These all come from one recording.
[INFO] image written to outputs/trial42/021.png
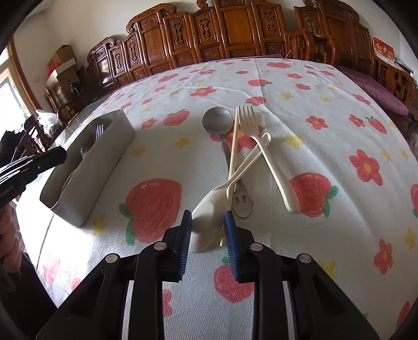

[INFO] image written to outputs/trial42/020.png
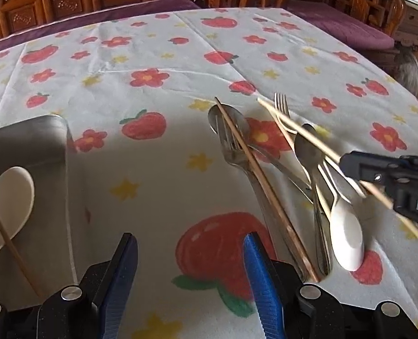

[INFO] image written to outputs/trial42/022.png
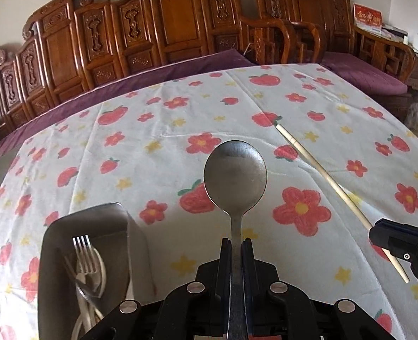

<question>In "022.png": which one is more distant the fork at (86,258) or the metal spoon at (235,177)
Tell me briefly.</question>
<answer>Farther: the fork</answer>
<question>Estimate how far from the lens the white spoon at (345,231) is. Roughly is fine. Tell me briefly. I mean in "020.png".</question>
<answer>Estimated at 8 in.</answer>
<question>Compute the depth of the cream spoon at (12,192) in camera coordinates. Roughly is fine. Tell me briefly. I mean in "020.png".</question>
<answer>Roughly 8 in from the viewpoint.</answer>
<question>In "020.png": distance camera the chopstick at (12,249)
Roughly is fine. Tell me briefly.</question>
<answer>Maybe 7 in.</answer>
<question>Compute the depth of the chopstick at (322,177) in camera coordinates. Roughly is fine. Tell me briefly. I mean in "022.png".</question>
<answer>That's 10 in.</answer>
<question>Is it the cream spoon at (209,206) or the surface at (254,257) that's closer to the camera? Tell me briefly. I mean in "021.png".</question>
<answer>That would be the surface at (254,257).</answer>
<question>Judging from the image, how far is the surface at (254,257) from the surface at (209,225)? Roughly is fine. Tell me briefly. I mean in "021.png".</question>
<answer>Straight line: 2 in.</answer>
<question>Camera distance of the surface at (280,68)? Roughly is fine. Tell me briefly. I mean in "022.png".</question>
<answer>About 22 in.</answer>
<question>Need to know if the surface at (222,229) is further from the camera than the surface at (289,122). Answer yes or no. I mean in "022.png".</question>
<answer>no</answer>
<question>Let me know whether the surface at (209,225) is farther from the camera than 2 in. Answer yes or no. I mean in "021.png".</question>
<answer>yes</answer>
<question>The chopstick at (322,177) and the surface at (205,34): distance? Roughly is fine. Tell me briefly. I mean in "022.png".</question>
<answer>They're about 43 in apart.</answer>
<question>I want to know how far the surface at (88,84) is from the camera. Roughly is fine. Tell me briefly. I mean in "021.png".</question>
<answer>That's 52 in.</answer>
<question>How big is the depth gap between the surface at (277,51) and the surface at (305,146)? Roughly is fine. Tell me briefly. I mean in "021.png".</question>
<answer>About 25 in further away.</answer>
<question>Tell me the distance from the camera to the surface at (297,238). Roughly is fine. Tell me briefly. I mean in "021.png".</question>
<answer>Its depth is about 4 in.</answer>
